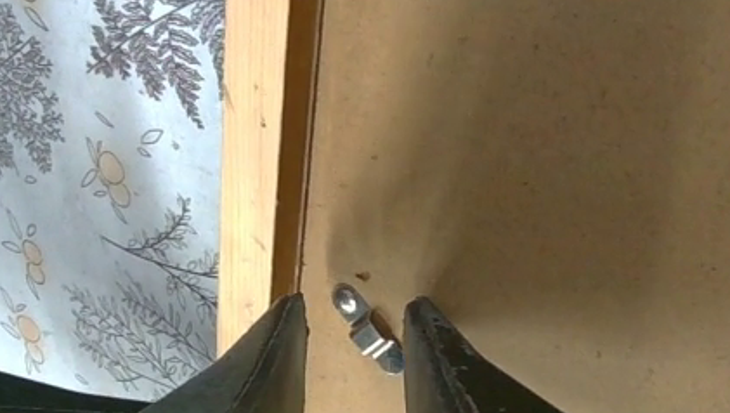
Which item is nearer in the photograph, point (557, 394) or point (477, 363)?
point (477, 363)

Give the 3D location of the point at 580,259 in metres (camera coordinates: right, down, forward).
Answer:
(0.037, 0.009, 0.129)

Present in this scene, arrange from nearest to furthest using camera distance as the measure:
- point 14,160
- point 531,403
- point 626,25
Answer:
1. point 531,403
2. point 626,25
3. point 14,160

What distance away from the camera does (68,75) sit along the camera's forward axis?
204 millimetres

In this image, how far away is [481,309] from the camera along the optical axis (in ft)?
0.47

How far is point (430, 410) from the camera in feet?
0.32

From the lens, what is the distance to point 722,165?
0.11 metres

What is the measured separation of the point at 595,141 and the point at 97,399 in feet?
0.46

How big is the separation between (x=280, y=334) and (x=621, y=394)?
0.06 meters

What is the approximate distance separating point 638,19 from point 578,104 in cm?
1.6

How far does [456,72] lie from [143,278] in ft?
0.42

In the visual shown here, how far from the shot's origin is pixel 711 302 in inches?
4.68

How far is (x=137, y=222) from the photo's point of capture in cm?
21.0

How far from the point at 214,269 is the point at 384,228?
67 mm

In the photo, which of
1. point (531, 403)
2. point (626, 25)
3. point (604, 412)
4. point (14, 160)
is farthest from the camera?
point (14, 160)

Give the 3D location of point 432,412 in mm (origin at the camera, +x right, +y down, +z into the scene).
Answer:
(9, 26, 95)

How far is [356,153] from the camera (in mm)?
147

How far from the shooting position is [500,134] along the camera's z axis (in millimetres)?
129

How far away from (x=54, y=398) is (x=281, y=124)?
9.7 cm

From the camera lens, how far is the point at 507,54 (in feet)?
0.41

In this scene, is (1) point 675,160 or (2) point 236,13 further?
(2) point 236,13

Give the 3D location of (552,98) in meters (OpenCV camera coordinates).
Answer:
(0.030, -0.017, 0.122)
